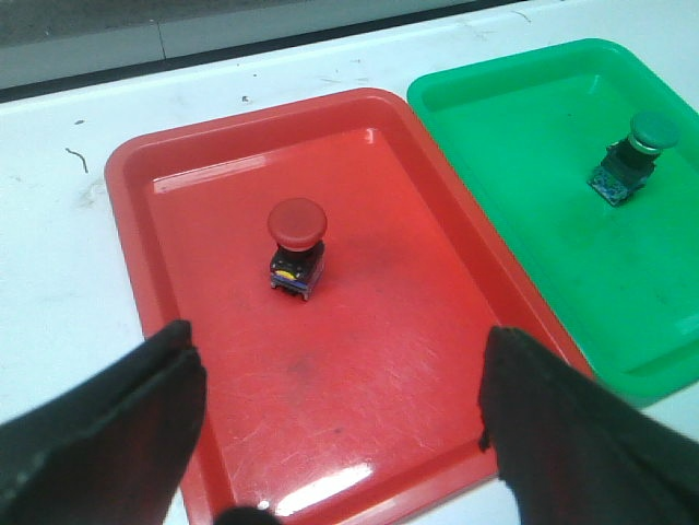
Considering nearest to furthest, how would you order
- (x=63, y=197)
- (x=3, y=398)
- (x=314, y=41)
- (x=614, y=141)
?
(x=3, y=398) → (x=63, y=197) → (x=614, y=141) → (x=314, y=41)

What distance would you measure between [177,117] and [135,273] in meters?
0.188

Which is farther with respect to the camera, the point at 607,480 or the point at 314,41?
the point at 314,41

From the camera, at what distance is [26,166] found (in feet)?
1.465

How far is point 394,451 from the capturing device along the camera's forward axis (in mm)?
338

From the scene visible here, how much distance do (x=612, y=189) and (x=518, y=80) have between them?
0.504ft

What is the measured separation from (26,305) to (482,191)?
0.348m

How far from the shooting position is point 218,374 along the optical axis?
35.6cm

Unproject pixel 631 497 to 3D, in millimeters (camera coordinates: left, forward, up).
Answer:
(-36, 68, -33)

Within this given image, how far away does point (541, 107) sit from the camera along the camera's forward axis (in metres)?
0.543

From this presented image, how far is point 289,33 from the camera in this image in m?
0.565

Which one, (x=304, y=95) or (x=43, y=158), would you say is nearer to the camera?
(x=43, y=158)

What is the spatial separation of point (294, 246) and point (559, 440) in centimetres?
26.2

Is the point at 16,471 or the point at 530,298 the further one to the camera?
the point at 530,298

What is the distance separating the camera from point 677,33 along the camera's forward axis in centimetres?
64.5

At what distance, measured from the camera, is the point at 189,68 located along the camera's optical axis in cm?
53.5

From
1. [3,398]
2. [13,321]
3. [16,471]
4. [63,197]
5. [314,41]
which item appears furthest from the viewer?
[314,41]

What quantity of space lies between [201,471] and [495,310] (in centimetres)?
22.8

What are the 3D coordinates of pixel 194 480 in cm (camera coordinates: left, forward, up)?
(8.5, 29.5, -13.3)

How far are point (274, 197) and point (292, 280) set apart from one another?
0.104 meters

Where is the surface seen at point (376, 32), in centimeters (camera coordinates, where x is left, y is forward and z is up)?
(-2.9, 59.9, 22.9)

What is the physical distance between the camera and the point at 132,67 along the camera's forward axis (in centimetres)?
52.3

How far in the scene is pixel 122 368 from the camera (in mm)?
85
